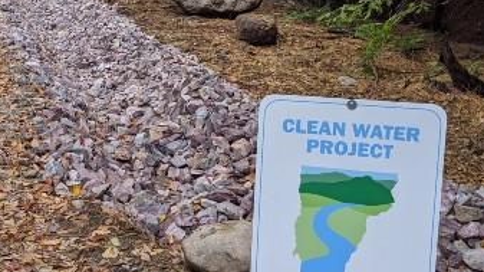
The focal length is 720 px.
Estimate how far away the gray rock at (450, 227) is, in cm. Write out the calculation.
Edge pixels: (439, 226), (461, 226)
Actual span: about 13.4 cm
Span in pixels = 461 - 439 = 22 px
Depth = focal length * actual span / span in pixels = 720 * 13.4 / 22 = 438.5 cm
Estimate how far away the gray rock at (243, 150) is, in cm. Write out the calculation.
Edge pixels: (230, 149), (253, 149)
Actual span: about 17.5 cm
Span in pixels = 253 - 230 = 23 px
Depth = focal length * actual span / span in pixels = 720 * 17.5 / 23 = 547.8 cm
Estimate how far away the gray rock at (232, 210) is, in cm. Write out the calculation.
Edge pixels: (216, 204), (243, 217)
Actual span: about 19.6 cm
Span in pixels = sqrt((243 - 216)^2 + (217 - 204)^2) = 30 px
Depth = focal length * actual span / span in pixels = 720 * 19.6 / 30 = 470.4 cm
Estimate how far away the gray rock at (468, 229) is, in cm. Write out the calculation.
Edge pixels: (457, 231), (479, 231)
Actual span: about 13.3 cm
Span in pixels = 479 - 457 = 22 px
Depth = focal length * actual span / span in pixels = 720 * 13.3 / 22 = 435.3 cm
